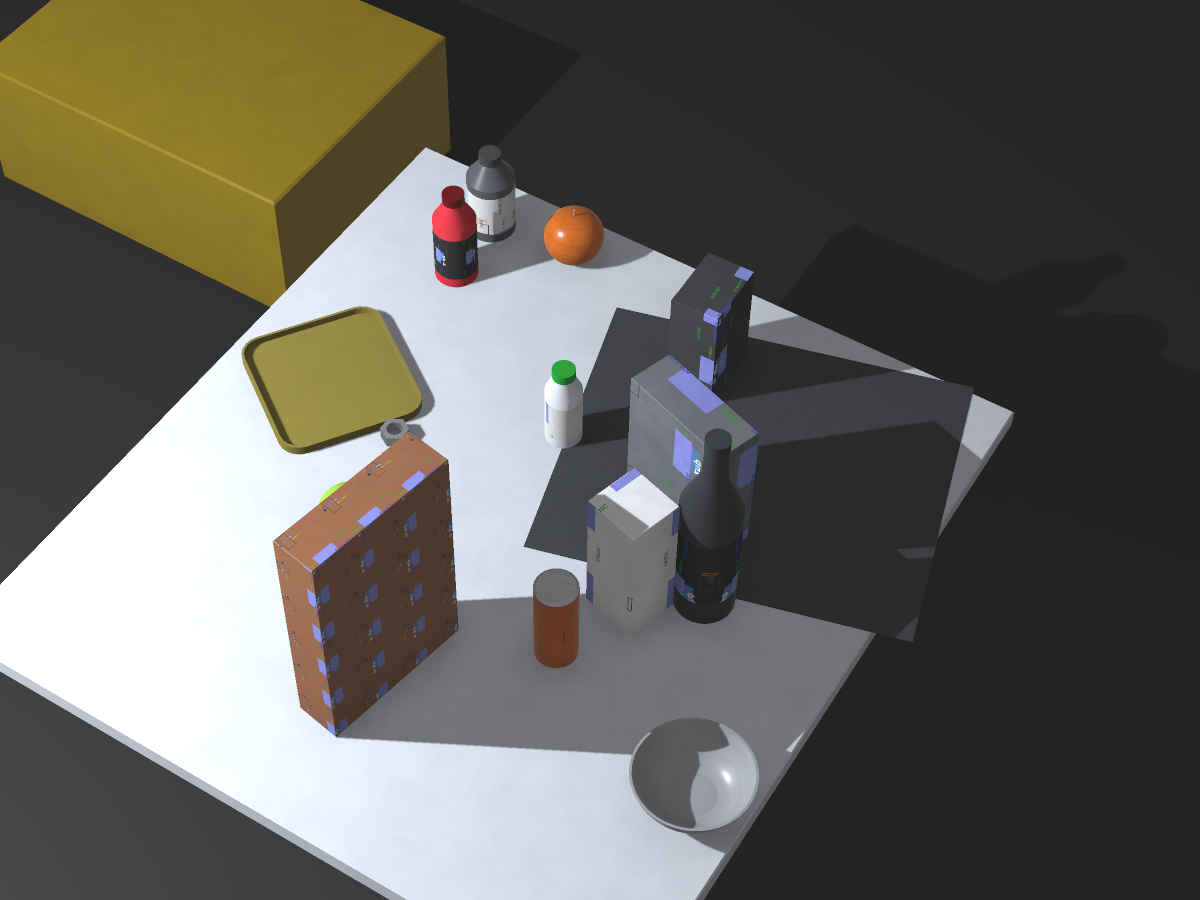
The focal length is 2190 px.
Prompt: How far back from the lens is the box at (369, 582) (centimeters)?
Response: roughly 236 centimetres

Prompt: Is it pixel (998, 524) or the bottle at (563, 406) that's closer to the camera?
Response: the bottle at (563, 406)

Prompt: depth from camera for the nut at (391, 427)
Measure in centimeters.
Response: roughly 278 centimetres

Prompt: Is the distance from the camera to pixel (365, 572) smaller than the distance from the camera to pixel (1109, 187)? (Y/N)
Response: Y

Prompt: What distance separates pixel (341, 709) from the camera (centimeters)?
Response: roughly 247 centimetres

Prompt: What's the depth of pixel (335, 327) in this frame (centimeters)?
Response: roughly 289 centimetres

